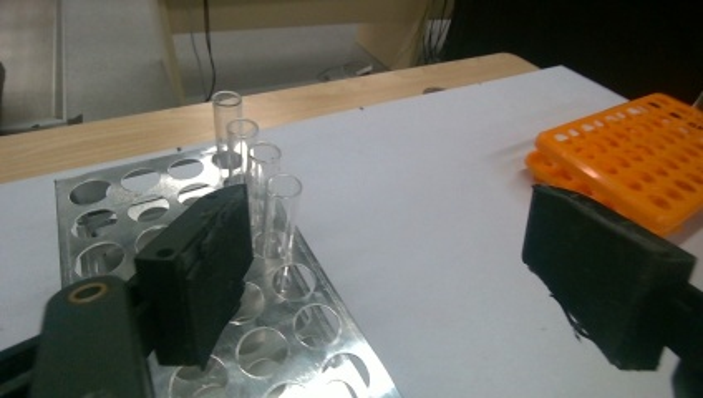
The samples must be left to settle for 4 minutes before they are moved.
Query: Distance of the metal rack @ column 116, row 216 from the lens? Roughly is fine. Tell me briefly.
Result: 0.17 m from the camera.
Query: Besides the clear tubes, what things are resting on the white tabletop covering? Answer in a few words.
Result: a silver metal rack and orange plastic racks
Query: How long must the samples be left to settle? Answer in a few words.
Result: 4 minutes
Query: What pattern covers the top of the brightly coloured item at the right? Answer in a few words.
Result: rows of holes
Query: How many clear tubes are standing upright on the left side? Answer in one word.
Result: Four
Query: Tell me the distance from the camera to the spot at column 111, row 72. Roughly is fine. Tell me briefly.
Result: Maybe 1.71 m.
